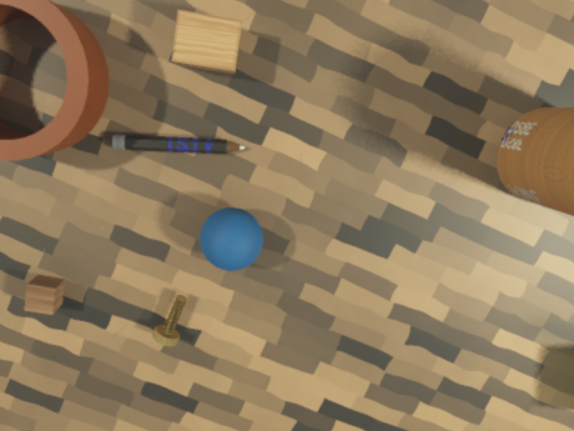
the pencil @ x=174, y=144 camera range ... 12.8in
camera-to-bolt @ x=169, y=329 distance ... 13.8in
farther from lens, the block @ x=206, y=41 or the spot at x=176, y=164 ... the spot at x=176, y=164
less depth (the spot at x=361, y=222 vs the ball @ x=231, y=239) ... the ball @ x=231, y=239
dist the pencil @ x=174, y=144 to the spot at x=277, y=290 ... 5.1in
